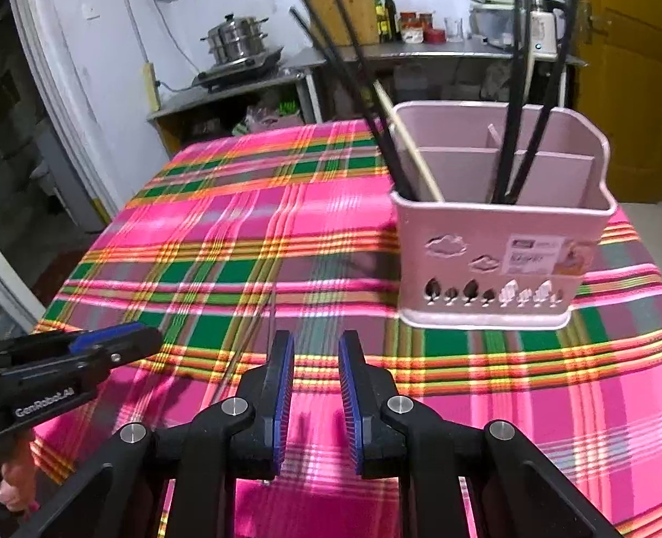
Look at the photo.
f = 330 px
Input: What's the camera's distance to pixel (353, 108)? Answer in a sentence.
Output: Looking through the camera, pixel (353, 108) is about 56.4 inches away.
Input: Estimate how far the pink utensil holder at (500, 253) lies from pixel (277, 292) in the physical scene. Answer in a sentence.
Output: distance from pixel (277, 292) to the pink utensil holder at (500, 253) is roughly 7.6 inches
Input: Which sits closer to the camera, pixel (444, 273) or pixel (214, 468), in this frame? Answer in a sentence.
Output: Measured from the camera, the closer of pixel (444, 273) and pixel (214, 468) is pixel (214, 468).
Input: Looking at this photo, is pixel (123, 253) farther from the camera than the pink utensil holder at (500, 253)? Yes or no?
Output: Yes.
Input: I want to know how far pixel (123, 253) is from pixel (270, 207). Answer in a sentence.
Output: The direct distance between pixel (123, 253) and pixel (270, 207) works out to 8.7 inches.
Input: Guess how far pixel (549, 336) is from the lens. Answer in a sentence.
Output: The z-distance from the camera to pixel (549, 336) is 8.5 inches.
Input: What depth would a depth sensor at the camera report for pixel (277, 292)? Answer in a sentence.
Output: The z-distance from the camera to pixel (277, 292) is 11.9 inches.
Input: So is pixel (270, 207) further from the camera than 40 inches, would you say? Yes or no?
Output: No.
